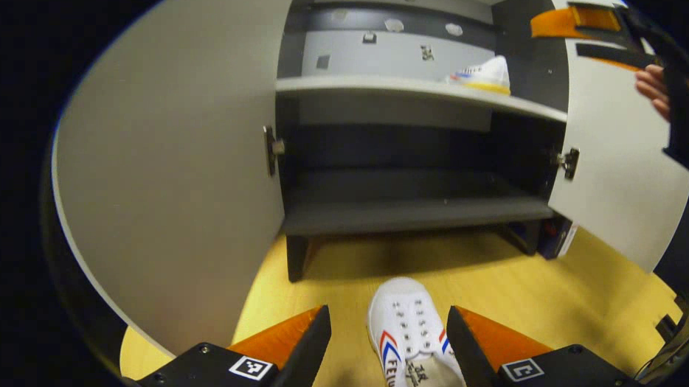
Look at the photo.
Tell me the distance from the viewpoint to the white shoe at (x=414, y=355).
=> The white shoe at (x=414, y=355) sits about 0.166 m away.
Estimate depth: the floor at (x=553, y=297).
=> Roughly 0.224 m from the viewpoint.
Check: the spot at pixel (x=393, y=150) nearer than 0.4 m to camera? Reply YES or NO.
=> NO
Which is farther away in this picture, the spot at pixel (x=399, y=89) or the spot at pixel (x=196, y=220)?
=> The spot at pixel (x=399, y=89), it's more distant.
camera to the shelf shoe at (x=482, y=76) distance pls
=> It's 0.255 m away.
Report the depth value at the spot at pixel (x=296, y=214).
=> I'd estimate 0.312 m.
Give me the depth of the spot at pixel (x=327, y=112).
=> The camera is 0.500 m from the spot at pixel (x=327, y=112).
